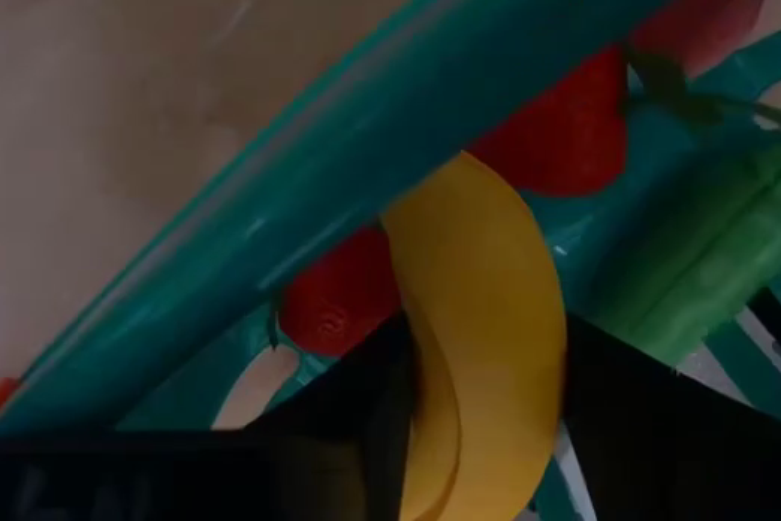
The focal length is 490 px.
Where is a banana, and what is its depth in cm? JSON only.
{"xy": [478, 283], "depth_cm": 7.9}
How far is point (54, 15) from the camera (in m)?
0.10
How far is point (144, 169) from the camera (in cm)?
12.0
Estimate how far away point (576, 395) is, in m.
0.09
